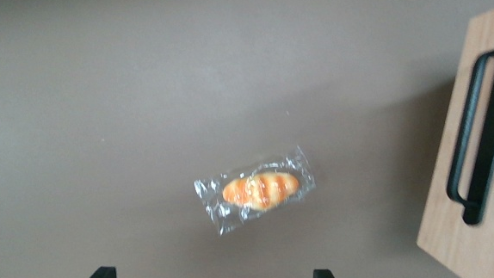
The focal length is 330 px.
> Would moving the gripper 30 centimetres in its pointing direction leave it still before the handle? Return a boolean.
False
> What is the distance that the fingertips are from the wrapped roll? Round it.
It's 39 centimetres.
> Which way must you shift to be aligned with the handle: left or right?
The answer is right.
